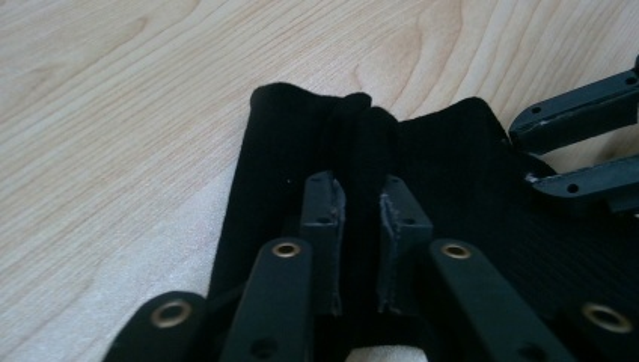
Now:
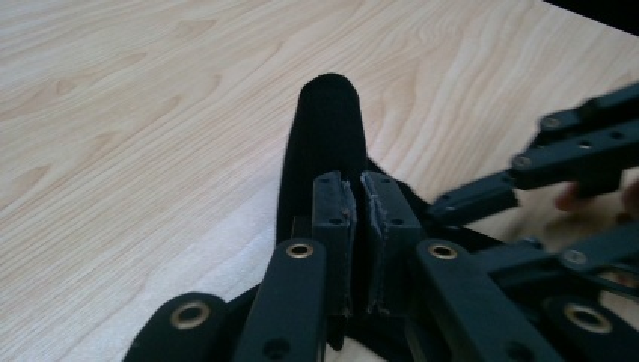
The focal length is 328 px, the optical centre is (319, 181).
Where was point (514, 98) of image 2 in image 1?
[596, 24]
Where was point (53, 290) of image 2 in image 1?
out of view
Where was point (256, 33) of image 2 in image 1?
out of view
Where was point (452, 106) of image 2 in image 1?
[513, 34]
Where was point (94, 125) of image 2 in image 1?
[29, 55]
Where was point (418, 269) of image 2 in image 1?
on the gripper
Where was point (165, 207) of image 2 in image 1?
[124, 169]
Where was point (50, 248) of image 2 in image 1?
out of view
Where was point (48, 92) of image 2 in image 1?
out of view
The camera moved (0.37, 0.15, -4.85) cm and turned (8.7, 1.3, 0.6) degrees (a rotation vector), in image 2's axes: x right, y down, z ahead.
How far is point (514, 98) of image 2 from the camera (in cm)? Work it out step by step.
Same point in image 1: (596, 24)
Lens distortion: small
Without the rotation = (596, 24) rotated by (-8.7, -1.3, -0.6) degrees = (567, 81)
Disparity in x = 567 - 514 = 53 px
Pixels from centre = 567 - 319 = 248 px
Depth = (focal length * move right - pixels from centre * move ahead) / disparity = (328 * 0.37 - 248 * (-4.85)) / 53 = (121.36 - (-1202.8)) / 53 = 1324.16 / 53 = 25.0 cm
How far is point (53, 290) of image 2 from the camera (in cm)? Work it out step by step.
Same point in image 1: out of view, so can't triangulate
Depth ≈ 14.1 cm
